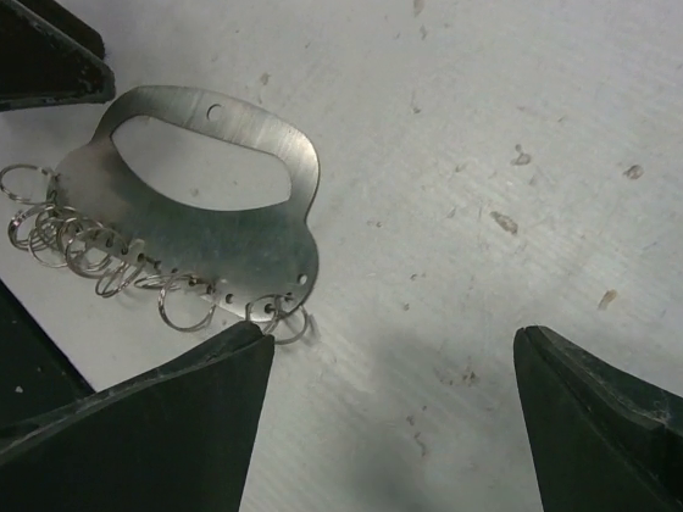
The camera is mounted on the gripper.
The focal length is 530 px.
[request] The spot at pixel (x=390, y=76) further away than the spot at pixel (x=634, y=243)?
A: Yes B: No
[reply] A
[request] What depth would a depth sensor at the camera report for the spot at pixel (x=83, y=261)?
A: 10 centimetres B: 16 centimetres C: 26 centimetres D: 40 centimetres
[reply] C
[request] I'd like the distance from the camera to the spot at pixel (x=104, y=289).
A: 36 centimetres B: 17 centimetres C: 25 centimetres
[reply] C
